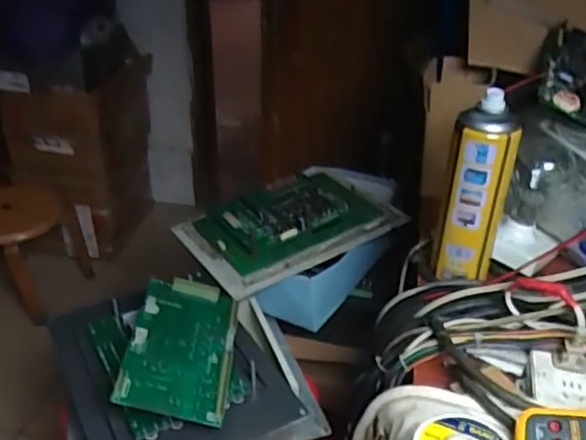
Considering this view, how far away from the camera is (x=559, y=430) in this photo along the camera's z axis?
457 millimetres

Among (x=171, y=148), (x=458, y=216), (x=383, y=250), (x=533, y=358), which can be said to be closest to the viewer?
(x=533, y=358)

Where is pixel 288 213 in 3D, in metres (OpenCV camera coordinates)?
(-0.006, -0.010, 0.915)

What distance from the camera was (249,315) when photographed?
0.844 metres

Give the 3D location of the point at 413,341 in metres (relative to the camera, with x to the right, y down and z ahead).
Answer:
(0.119, 0.121, 0.614)

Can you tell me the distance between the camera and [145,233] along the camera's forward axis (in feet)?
5.549

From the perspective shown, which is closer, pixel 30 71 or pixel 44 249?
pixel 30 71

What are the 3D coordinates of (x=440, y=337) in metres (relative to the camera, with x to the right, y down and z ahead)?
(0.141, 0.112, 0.590)

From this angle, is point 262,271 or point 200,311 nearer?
point 200,311

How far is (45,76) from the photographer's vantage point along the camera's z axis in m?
1.390

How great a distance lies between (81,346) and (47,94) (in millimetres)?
872

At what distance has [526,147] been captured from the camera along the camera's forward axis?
0.708 meters

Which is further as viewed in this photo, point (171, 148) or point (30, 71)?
point (171, 148)

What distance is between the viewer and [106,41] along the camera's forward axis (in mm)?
1393

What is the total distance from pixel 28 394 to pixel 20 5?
33.10 inches

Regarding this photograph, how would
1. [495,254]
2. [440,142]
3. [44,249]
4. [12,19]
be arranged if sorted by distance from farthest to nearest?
[44,249], [12,19], [440,142], [495,254]

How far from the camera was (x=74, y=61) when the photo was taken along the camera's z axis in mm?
1364

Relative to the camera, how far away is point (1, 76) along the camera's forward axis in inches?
55.81

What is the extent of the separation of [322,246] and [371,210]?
0.107 meters

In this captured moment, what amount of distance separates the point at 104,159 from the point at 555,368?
1249mm

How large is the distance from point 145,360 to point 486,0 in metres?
0.641

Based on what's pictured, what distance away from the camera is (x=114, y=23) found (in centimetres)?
145.2

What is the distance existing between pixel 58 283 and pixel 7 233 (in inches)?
13.43
